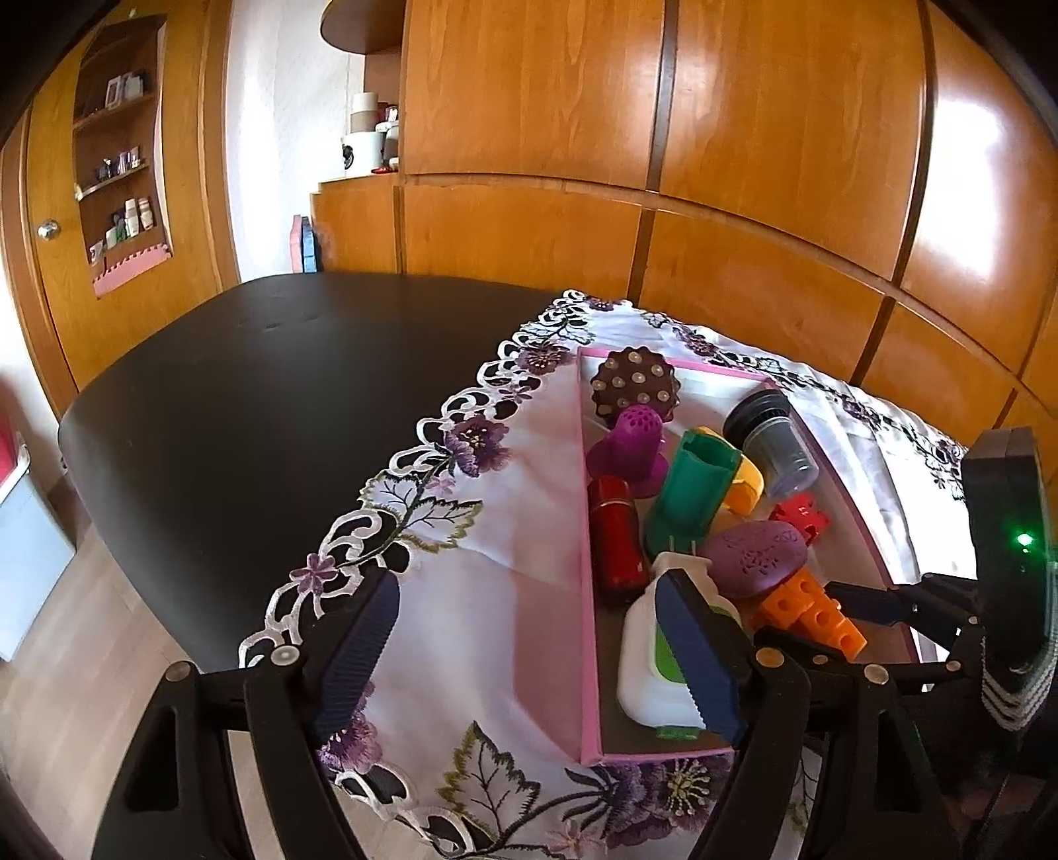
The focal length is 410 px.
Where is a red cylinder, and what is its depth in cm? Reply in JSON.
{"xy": [619, 565], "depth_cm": 18.3}
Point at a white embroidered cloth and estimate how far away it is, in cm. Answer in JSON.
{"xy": [461, 741], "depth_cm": 13.6}
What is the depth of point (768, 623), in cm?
16.5
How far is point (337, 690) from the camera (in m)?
0.068
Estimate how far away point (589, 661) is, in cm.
14.3
